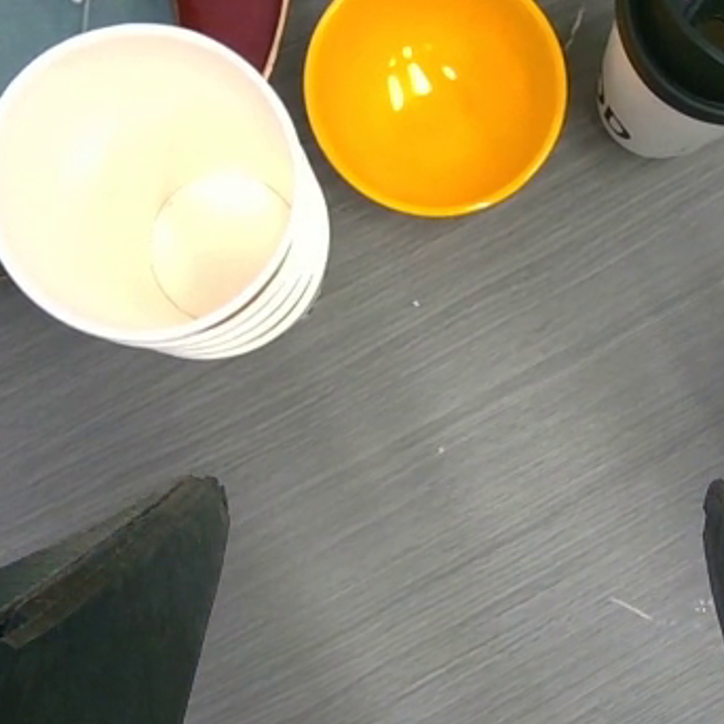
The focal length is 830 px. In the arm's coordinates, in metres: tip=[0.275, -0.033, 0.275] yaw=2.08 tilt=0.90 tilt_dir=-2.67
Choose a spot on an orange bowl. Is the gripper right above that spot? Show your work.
Orange bowl: at (433, 62)
Going straight down, the gripper lands at: (443, 441)
Error right in the picture ≈ -0.004 m
Error up in the picture ≈ 0.177 m
Picture right, in the arm's axes = (cos(yaw), sin(yaw)) = (cos(2.08), sin(2.08)) = (-0.487, 0.873)
Picture up, in the arm's axes = (-sin(yaw), cos(yaw)) = (-0.873, -0.487)
Move = error right · picture right + error up · picture up = -0.004 · (-0.487, 0.873) + 0.177 · (-0.873, -0.487) = (-0.153, -0.090) m
Target = tip + move = (0.275, -0.033) + (-0.153, -0.090) = (0.122, -0.123) m
Length of the move = √((-0.153)² + (-0.090)²) = 0.178 m
Lined up (within 0.02 m)? 0.178 ≥ 0.02, so no
